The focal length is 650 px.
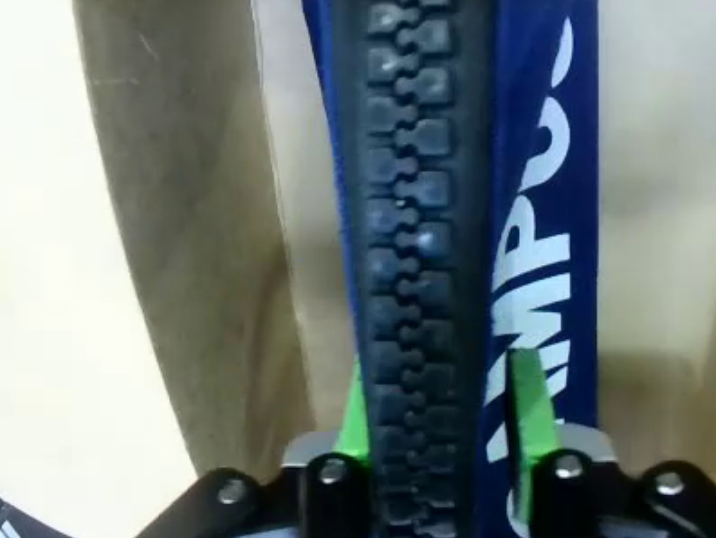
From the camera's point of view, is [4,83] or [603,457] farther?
[4,83]

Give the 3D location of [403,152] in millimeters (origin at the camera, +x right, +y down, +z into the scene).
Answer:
(7, -18, 98)

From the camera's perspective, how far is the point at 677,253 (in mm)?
195

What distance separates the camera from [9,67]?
13.0 cm

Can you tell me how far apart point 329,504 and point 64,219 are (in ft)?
0.307

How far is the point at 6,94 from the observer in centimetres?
13.4

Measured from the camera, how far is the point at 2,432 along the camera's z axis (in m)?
0.220

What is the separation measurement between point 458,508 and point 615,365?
135 mm

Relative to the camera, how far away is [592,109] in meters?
0.165

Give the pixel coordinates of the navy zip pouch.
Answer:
(455,143)

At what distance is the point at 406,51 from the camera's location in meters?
0.094

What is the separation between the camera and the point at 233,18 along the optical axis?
0.579 feet

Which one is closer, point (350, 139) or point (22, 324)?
point (350, 139)

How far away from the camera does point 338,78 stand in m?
0.099

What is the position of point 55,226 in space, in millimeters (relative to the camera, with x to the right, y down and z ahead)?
(-75, -9, 148)

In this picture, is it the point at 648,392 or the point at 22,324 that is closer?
the point at 22,324

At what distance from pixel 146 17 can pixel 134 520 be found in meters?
0.165
